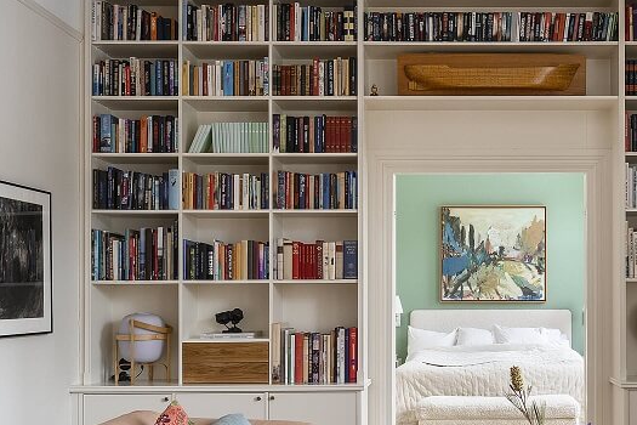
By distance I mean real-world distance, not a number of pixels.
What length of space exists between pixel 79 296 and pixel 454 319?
4345 mm

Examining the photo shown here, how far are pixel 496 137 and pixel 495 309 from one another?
371cm

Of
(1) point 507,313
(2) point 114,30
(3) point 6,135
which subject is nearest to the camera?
(3) point 6,135

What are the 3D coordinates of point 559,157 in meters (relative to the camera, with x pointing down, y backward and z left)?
(-0.34, -4.93, -1.44)

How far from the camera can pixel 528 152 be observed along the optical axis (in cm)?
496

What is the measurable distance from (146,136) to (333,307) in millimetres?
1429

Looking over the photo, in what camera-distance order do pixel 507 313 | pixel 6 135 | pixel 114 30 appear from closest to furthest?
pixel 6 135, pixel 114 30, pixel 507 313

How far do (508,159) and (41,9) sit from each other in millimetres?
2594

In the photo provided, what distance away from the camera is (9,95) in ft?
14.3

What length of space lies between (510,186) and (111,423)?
6.03 m

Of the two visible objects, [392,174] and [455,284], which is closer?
[392,174]

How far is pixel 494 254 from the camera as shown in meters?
8.44

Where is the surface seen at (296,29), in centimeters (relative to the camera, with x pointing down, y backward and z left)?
(-101, -497, 10)

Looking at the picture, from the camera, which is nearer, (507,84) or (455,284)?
(507,84)

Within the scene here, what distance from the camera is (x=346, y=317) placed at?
5.06 meters

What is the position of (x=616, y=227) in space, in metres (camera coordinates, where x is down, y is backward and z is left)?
(0.08, -4.59, -1.69)

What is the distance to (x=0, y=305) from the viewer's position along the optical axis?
413 centimetres

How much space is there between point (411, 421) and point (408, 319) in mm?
2098

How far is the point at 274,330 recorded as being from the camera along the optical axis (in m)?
4.79

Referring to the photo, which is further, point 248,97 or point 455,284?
point 455,284

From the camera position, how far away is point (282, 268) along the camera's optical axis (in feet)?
16.1

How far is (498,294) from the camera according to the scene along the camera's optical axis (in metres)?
8.33

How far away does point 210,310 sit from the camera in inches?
205
